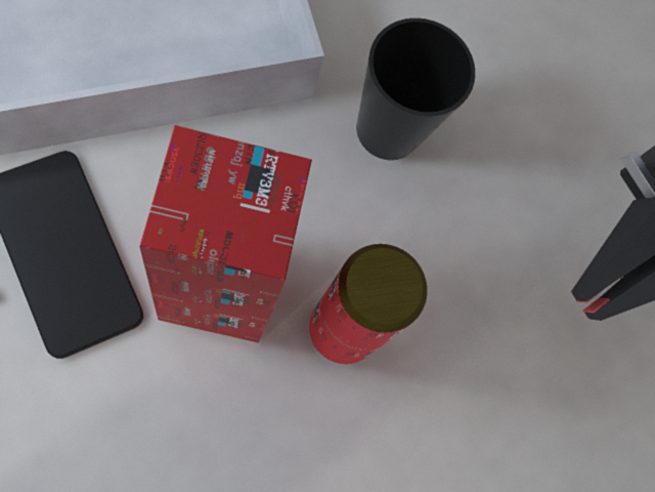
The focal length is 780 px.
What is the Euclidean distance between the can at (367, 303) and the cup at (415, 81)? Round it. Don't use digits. twenty-three centimetres
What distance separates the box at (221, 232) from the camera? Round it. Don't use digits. thirty-nine centimetres
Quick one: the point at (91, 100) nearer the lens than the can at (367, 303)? nope
